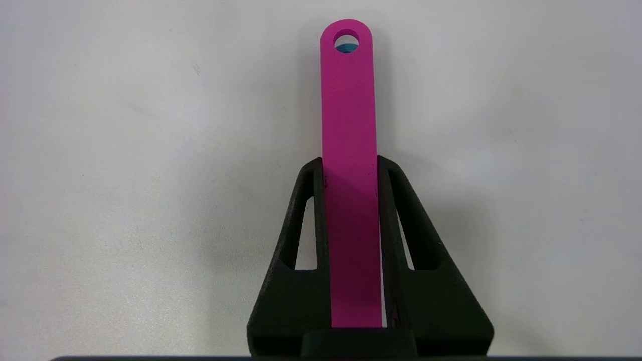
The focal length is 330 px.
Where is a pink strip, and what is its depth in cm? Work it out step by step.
Position in the image: (349, 151)
Edges: (323, 175), (377, 172)
Size in pixels = √((377 − 323)² + (175 − 172)²) = 54 px
Real size ≈ 1.9 cm
Depth = focal length × real size / size in pixels = 330 × 1.9 / 54 = 11.6 cm
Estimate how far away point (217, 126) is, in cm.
12.6
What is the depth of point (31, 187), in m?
0.118
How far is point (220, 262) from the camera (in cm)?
12.1
